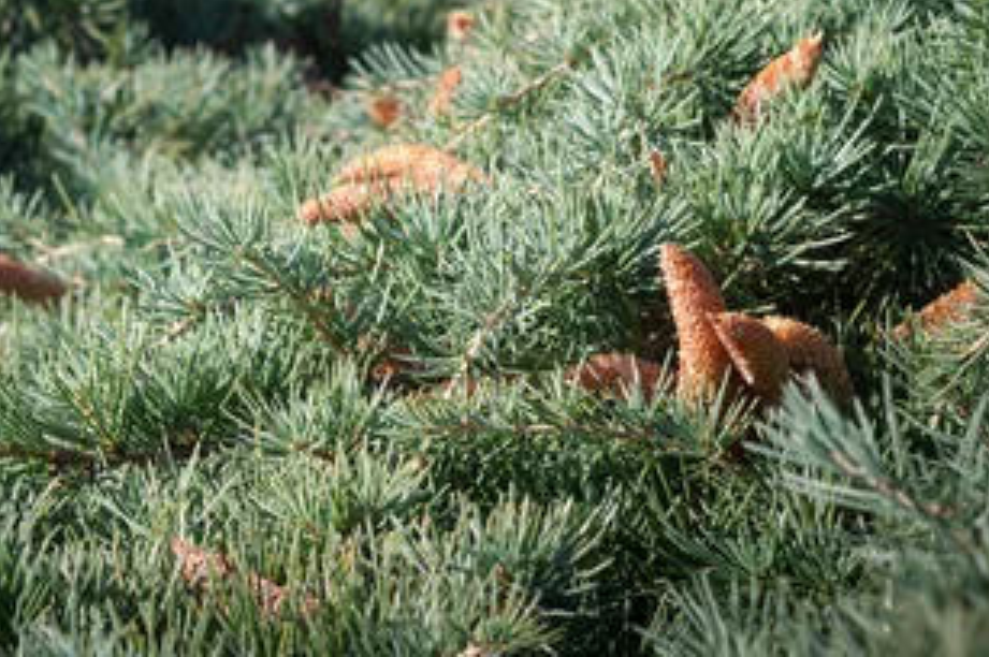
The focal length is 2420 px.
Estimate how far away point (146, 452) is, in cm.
81.4
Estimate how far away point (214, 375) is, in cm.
81.6
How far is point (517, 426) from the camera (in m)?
0.760
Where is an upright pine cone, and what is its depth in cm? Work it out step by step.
Pixel: (697, 323)
Edges: (678, 246), (710, 400)
Size in the image = sqrt((710 - 678)**2 + (400 - 246)**2) = 157 px
Actual size ~ 5.0 cm
Distance = focal length * actual size / size in the image = 2420 * 5.0 / 157 = 77.1 cm
